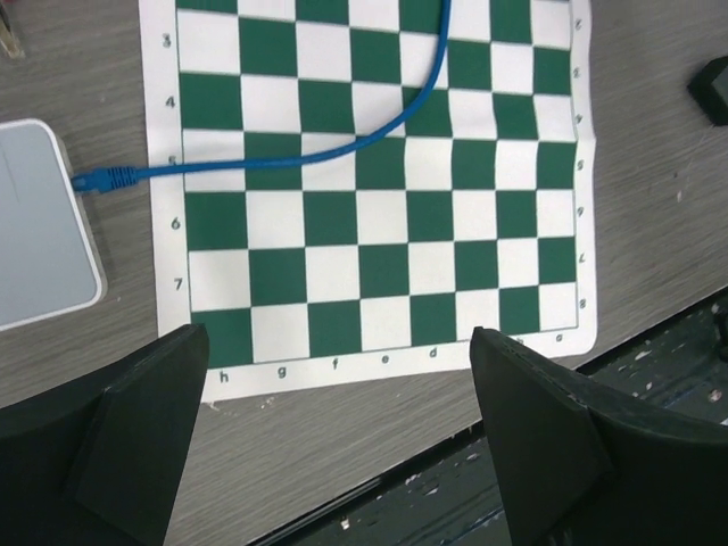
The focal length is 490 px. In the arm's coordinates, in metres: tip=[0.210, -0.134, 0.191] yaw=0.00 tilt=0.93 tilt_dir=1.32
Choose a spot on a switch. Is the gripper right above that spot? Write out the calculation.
Switch: at (1, 228)
Where the gripper would land: (256, 307)
Offset right in the picture ≈ -0.135 m
Offset up in the picture ≈ 0.044 m
Picture right, in the arm's axes = (cos(yaw), sin(yaw)) = (cos(0.00), sin(0.00)) = (1.000, 0.000)
Picture up, in the arm's axes = (-sin(yaw), cos(yaw)) = (0.000, 1.000)
Move = offset right × picture right + offset up × picture up = -0.135 × (1.000, 0.000) + 0.044 × (0.000, 1.000) = (-0.135, 0.044) m
Target = tip + move = (0.210, -0.134) + (-0.135, 0.044) = (0.075, -0.090) m
Length of the move = √((-0.135)² + 0.044²) = 0.142 m
Lined up (within 0.02 m)? 0.142 ≥ 0.02, so no
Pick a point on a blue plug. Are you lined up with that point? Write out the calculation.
Blue plug: at (104, 179)
Where the gripper would land: (256, 307)
Offset right in the picture ≈ -0.087 m
Offset up in the picture ≈ 0.074 m
Picture right, in the arm's axes = (cos(yaw), sin(yaw)) = (cos(0.00), sin(0.00)) = (1.000, 0.000)
Picture up, in the arm's axes = (-sin(yaw), cos(yaw)) = (0.000, 1.000)
Move = offset right × picture right + offset up × picture up = -0.087 × (1.000, 0.000) + 0.074 × (0.000, 1.000) = (-0.087, 0.074) m
Target = tip + move = (0.210, -0.134) + (-0.087, 0.074) = (0.123, -0.060) m
Length of the move = √((-0.087)² + 0.074²) = 0.114 m
Lined up (within 0.02 m)? 0.114 ≥ 0.02, so no
